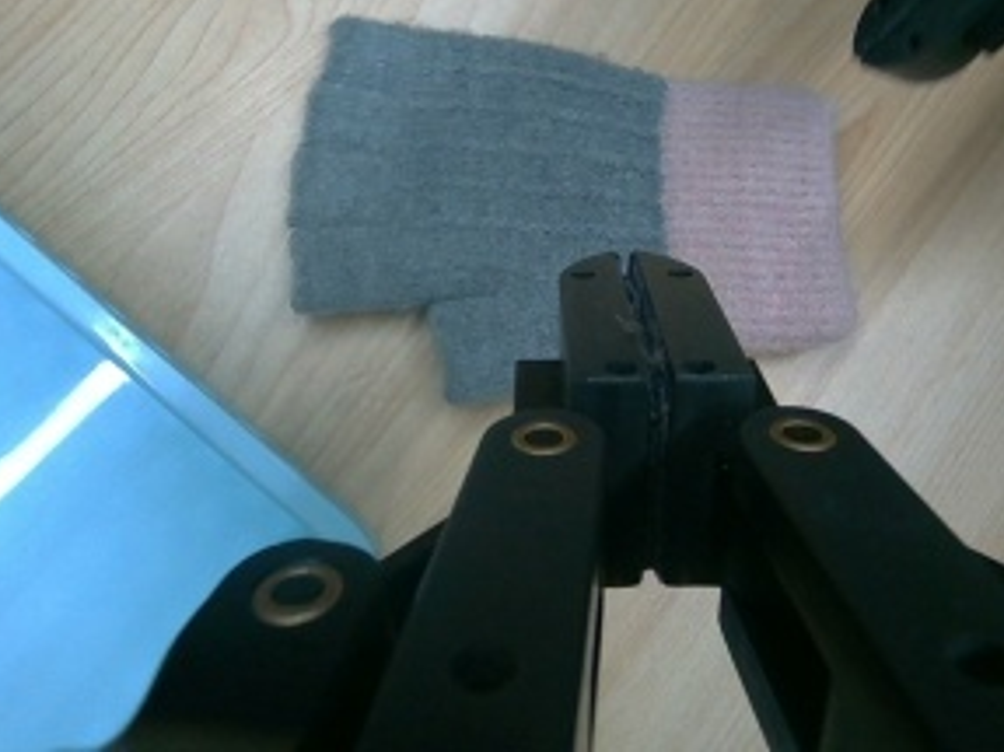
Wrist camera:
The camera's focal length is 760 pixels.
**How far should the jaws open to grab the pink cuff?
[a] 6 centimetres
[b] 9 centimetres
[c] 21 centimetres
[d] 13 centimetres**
a

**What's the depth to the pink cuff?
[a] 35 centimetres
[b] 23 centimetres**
b

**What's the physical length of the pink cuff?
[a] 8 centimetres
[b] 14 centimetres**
a

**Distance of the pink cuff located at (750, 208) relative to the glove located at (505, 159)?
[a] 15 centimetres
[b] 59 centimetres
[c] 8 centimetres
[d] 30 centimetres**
c

